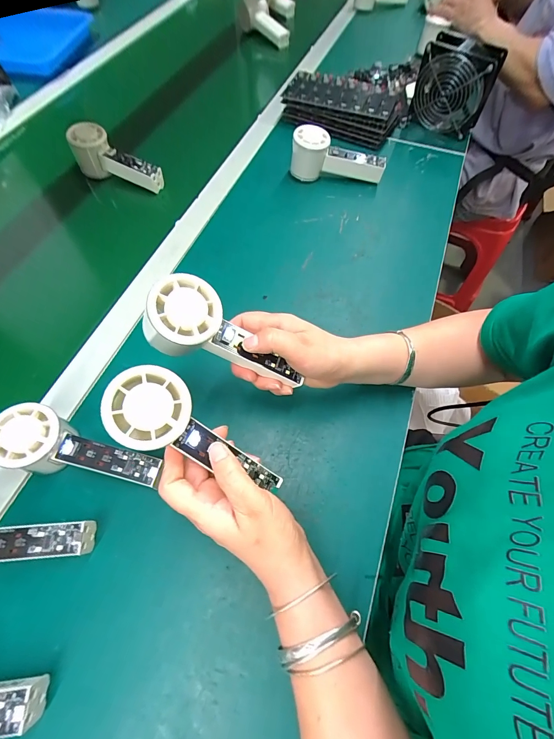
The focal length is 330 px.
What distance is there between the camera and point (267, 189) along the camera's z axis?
512 mm

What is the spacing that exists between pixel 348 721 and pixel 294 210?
56.0cm

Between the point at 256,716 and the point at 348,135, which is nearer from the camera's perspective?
the point at 256,716

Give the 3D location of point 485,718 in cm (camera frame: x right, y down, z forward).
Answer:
(9.3, 15.6, 14.8)

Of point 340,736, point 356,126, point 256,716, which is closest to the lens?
point 340,736

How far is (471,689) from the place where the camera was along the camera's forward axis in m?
0.155

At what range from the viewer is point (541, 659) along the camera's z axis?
0.144 m

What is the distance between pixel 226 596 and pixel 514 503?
0.243 meters

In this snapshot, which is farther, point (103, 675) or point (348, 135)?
point (348, 135)

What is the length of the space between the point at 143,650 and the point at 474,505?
0.927 ft

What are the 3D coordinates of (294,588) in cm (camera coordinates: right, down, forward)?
(1.2, 15.5, 23.3)

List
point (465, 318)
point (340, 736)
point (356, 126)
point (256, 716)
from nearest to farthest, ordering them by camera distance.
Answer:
point (340, 736) → point (256, 716) → point (465, 318) → point (356, 126)

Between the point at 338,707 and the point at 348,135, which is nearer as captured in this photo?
the point at 338,707

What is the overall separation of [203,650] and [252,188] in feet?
1.891

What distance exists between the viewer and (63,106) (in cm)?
138.3

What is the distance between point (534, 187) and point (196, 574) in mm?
1198

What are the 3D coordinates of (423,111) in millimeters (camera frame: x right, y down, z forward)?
(280, -494, 631)

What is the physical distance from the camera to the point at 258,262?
18.74 inches

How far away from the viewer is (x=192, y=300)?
0.265 metres

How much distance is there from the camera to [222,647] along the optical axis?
0.901 feet

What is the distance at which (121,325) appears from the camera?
407 millimetres

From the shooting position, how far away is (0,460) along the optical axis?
0.286 meters

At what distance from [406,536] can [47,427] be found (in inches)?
13.08
